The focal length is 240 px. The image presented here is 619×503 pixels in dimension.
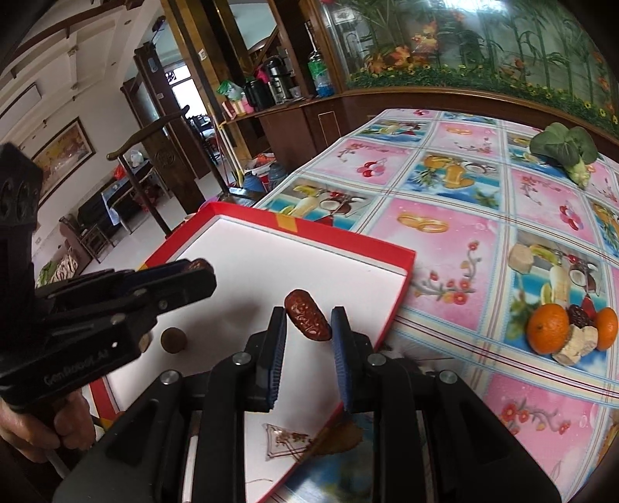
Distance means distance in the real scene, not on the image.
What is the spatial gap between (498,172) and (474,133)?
5.94 inches

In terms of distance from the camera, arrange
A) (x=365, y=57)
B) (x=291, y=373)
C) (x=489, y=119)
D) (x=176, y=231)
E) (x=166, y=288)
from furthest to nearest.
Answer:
1. (x=365, y=57)
2. (x=489, y=119)
3. (x=176, y=231)
4. (x=291, y=373)
5. (x=166, y=288)

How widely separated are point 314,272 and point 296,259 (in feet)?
0.080

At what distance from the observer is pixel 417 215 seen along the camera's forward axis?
222 millimetres

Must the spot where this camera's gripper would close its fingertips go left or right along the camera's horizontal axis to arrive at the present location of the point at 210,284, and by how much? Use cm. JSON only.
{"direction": "left", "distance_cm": 5.9}

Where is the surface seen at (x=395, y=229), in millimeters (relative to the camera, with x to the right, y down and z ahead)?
(85, -24, 218)

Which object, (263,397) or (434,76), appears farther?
(434,76)

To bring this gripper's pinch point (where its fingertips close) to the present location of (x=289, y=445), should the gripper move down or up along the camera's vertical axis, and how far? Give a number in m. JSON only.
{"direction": "down", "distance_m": 0.057}

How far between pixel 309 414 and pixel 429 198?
0.777 ft

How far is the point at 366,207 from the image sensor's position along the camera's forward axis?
0.256 metres

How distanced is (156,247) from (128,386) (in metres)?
2.408

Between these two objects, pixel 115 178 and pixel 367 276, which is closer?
pixel 367 276

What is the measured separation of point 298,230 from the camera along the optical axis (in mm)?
219

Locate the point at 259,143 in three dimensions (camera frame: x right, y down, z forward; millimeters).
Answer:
(-424, -996, 1936)

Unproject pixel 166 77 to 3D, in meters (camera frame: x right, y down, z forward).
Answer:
(-2.013, -2.549, 2.240)

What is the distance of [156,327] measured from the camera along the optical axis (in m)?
0.196

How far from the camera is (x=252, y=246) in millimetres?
244

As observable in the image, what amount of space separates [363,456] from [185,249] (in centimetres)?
28.6

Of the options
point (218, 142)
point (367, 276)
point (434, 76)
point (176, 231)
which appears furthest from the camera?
point (218, 142)

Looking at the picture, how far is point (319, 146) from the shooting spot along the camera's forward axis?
138.3 centimetres

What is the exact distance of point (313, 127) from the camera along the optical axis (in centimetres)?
129.2

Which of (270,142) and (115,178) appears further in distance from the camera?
(115,178)

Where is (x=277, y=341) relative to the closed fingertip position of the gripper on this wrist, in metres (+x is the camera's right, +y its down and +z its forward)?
(-0.013, -0.001, -0.036)

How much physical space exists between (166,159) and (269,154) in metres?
1.065

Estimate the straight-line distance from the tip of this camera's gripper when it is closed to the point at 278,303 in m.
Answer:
0.061

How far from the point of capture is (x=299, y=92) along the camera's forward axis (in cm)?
130.8

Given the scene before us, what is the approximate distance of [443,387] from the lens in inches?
2.39
